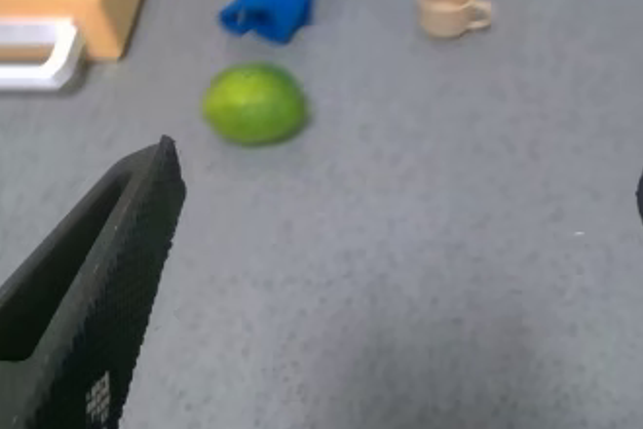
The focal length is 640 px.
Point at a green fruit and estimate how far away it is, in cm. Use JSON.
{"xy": [256, 100], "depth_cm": 49.9}
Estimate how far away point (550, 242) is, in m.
0.488
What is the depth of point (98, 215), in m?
0.099
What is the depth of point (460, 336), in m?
0.448
